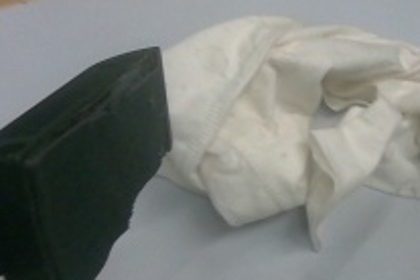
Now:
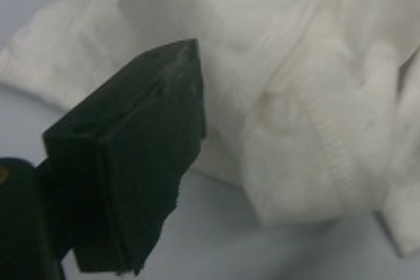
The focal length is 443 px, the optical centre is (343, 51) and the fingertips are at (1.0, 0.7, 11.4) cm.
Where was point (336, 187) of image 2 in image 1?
[271, 196]
